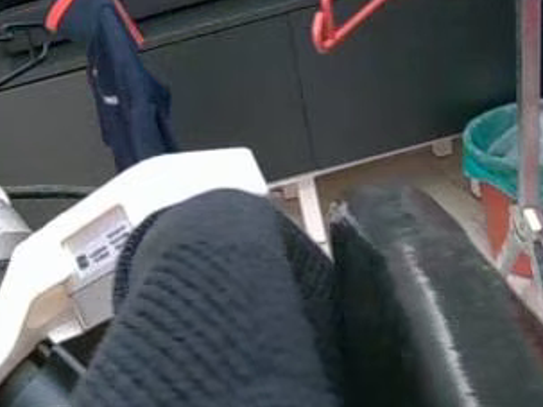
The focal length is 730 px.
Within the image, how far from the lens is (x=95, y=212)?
158mm

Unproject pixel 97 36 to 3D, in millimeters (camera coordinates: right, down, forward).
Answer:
(-181, -173, 763)

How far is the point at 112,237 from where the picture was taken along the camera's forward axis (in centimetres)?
15.8

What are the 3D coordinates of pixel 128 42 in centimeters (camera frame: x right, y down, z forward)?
(-15.2, -17.0, 77.6)

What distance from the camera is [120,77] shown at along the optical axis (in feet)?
2.518

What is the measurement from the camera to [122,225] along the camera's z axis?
157mm

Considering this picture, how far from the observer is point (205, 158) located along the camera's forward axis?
168 mm

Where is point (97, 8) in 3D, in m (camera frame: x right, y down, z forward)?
(-0.179, -0.201, 0.757)

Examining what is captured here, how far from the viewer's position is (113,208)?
0.513 ft

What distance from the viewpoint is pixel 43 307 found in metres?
0.164

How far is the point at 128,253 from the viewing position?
84 mm

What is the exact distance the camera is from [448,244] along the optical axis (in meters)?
0.077
